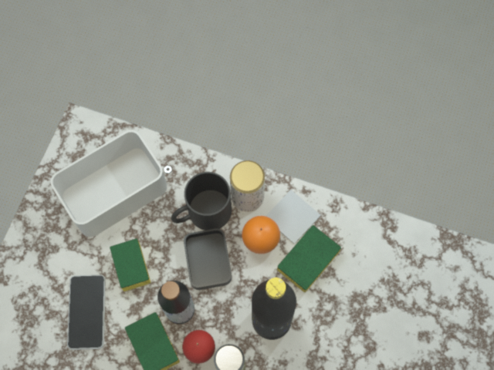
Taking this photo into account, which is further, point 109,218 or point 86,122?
point 86,122

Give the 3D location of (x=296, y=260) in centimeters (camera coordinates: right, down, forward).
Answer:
(9.5, 14.6, 149.8)

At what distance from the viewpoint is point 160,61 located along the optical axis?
2.59 metres

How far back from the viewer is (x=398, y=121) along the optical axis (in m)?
2.51

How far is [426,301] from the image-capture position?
1.50 meters

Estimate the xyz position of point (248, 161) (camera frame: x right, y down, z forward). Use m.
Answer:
(0.004, -0.044, 1.468)

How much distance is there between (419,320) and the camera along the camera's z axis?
1488 mm

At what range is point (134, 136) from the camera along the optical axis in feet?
5.06

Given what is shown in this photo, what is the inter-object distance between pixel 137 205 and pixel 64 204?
0.470ft

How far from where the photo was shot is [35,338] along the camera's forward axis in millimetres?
1483

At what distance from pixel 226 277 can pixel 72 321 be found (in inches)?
11.98

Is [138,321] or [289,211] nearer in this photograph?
[138,321]

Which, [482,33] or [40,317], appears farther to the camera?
[482,33]

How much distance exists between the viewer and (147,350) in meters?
1.44

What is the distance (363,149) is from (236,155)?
0.40m

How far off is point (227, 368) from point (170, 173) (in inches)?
17.40

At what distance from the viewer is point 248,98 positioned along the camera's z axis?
2.54 metres
